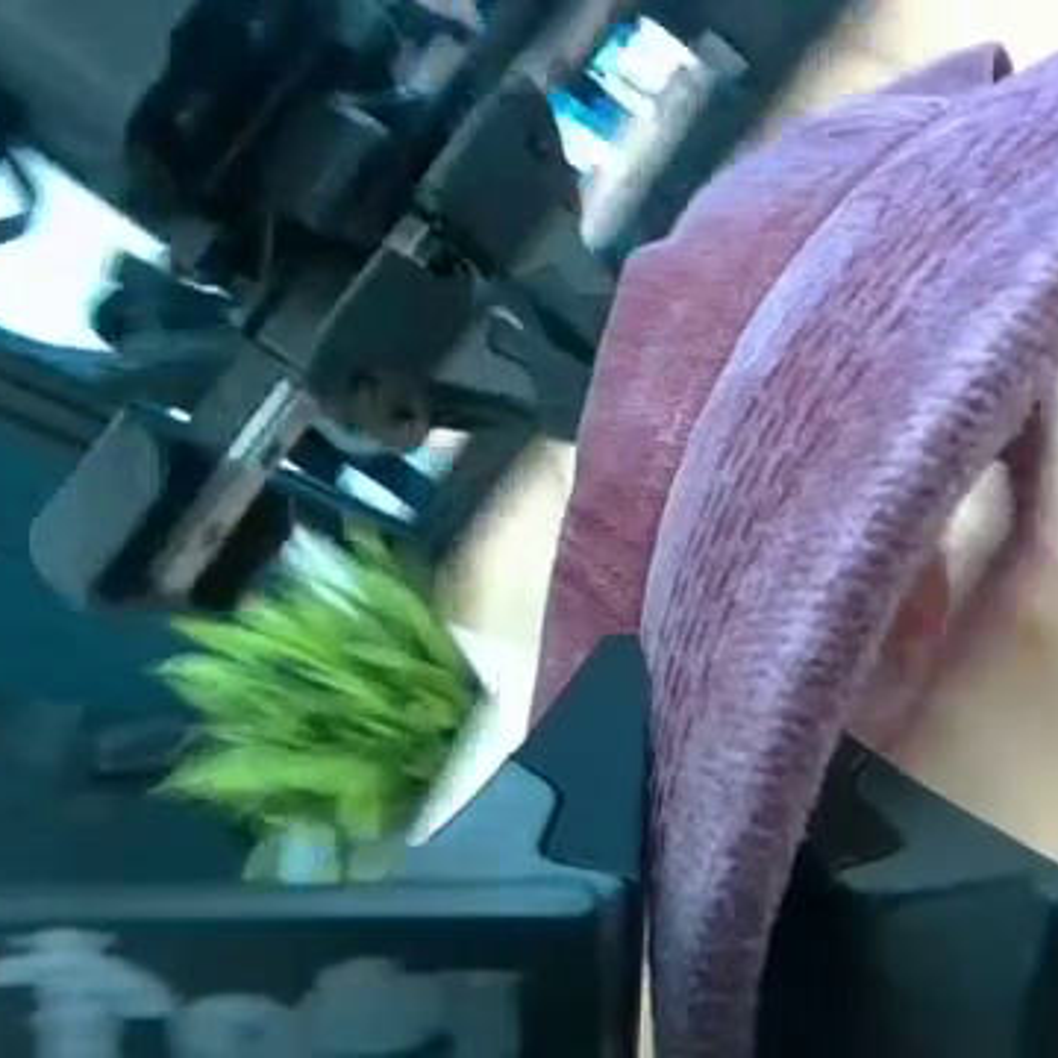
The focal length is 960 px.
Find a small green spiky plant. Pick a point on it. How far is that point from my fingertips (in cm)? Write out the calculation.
Where the fingertips would meet: at (683, 694), depth: about 10.9 cm
Small green spiky plant: at (330, 686), depth: about 31.8 cm
Forward = object depth - fingertip depth = 31.8 - 10.9 = 20.9 cm
Right of the fingertips: about -9.7 cm
Down from the fingertips: about 3.3 cm
Straight-line distance = sqrt(forward^2 + right^2 + down^2) = sqrt(20.9^2 + (-9.7)^2 + 3.3^2) = 23.3 cm
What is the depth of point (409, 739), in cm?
32.6
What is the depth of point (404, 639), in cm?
32.8
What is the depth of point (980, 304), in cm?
6.5
